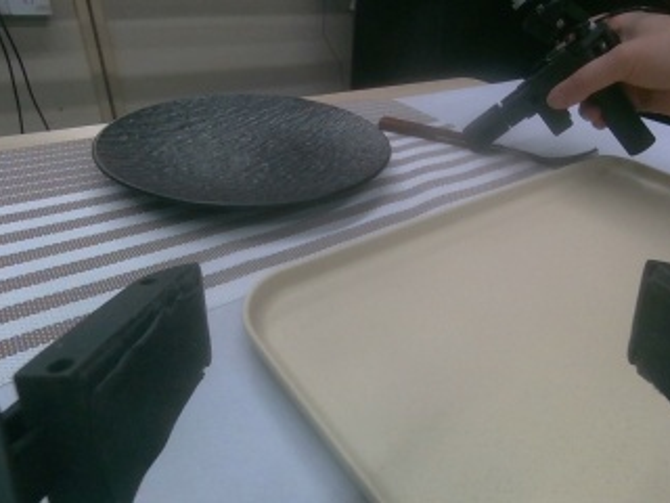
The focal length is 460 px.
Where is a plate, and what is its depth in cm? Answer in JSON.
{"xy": [241, 147], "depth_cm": 36.4}
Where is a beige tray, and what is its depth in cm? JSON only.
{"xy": [432, 315], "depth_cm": 22.9}
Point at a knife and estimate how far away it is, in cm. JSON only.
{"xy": [421, 130], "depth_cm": 43.9}
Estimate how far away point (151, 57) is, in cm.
136.5
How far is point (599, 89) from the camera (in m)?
0.36
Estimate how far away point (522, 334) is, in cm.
22.4
